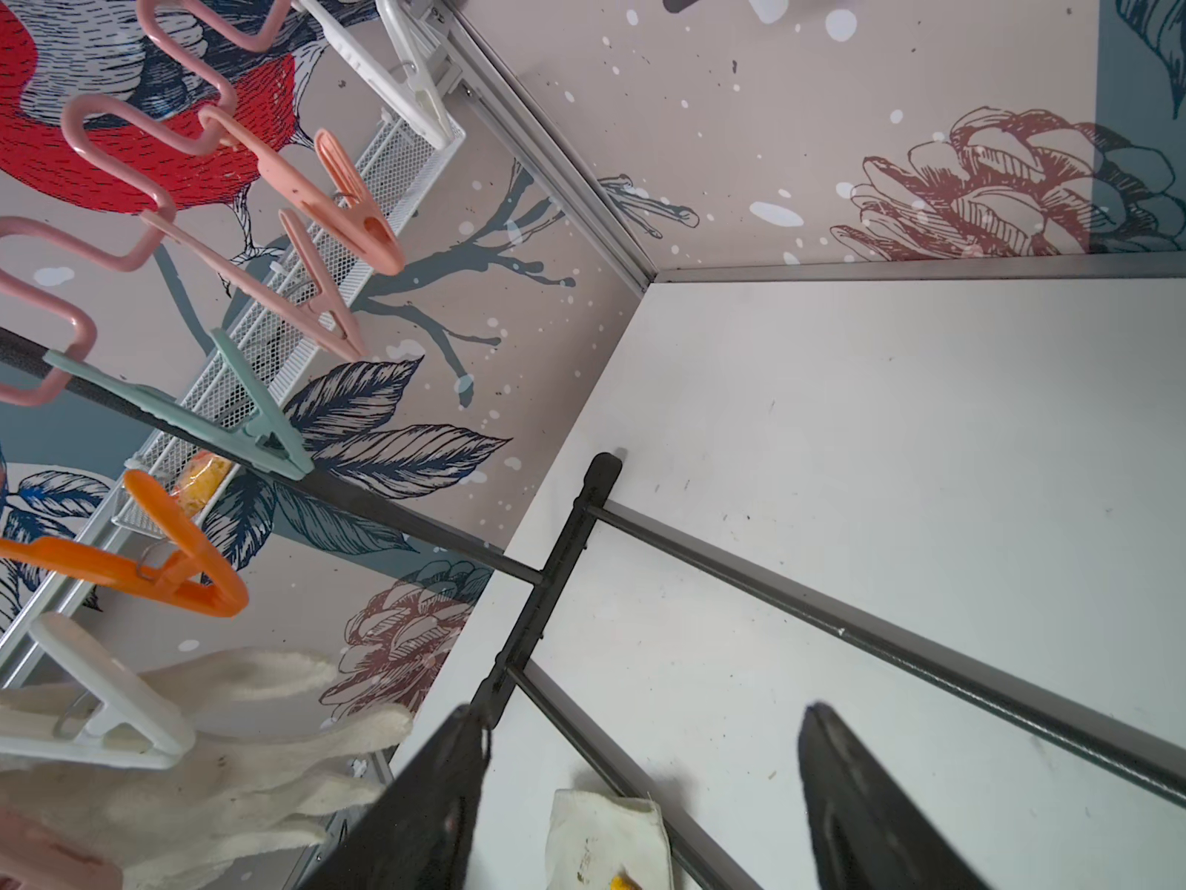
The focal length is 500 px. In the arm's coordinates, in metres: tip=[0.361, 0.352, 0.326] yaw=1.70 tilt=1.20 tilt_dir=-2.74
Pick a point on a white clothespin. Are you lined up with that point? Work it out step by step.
White clothespin: at (138, 733)
Where the gripper would land if it went straight down: (939, 814)
Gap right in the picture: about -0.200 m
Gap up in the picture: about 0.011 m
Picture right, in the arm's axes = (cos(yaw), sin(yaw)) = (cos(1.70), sin(1.70)) = (-0.129, 0.992)
Picture up, in the arm's axes = (-sin(yaw), cos(yaw)) = (-0.992, -0.129)
Move = gap right * picture right + gap up * picture up = -0.200 * (-0.129, 0.992) + 0.011 * (-0.992, -0.129) = (0.015, -0.200) m
Target = tip + move = (0.361, 0.352) + (0.015, -0.200) = (0.376, 0.152) m
Length of the move = sqrt(0.015^2 + (-0.200)^2) = 0.201 m
Lined up (within 0.02 m)? 0.201 >= 0.02, so no
